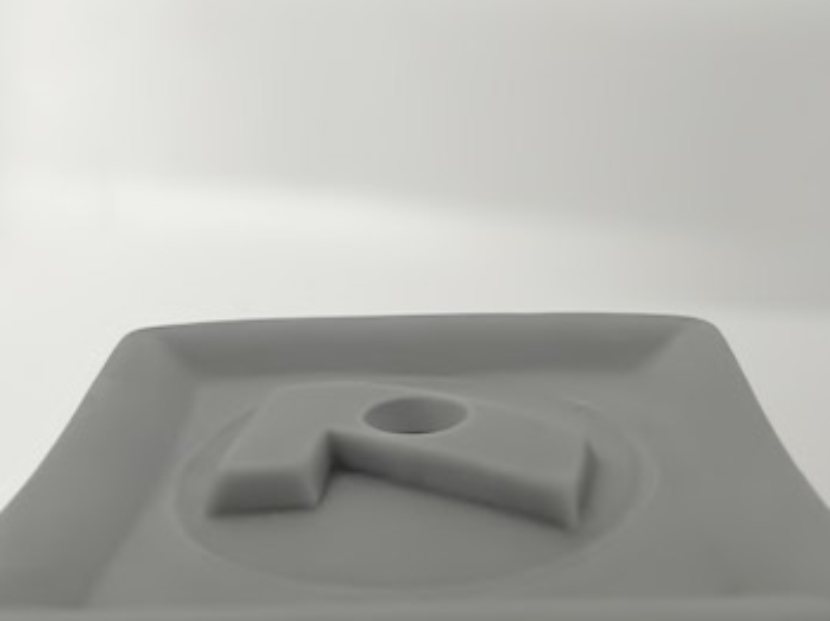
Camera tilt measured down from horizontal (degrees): 73
